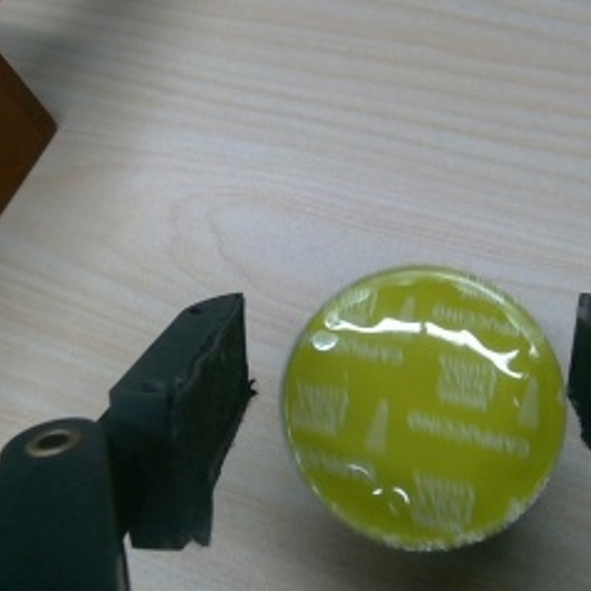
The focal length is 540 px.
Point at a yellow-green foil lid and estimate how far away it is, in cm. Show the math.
Position in the image: (425, 410)
Edges: (297, 345), (550, 472)
Size in the image = √((550 − 297)² + (472 − 345)²) = 283 px
Real size ≈ 5.1 cm
Distance = focal length × real size / size in the image = 540 × 5.1 / 283 = 9.7 cm
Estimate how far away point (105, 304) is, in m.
0.152
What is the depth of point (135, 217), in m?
0.164
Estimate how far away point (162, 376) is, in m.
0.071
